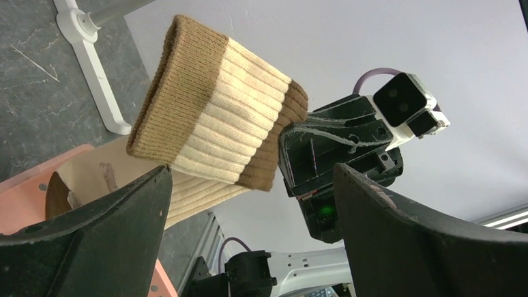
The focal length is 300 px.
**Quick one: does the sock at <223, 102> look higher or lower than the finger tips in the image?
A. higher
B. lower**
A

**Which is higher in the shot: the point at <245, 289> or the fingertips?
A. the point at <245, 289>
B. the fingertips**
B

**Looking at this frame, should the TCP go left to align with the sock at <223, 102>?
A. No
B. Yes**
B

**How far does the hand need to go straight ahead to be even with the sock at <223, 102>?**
23 millimeters

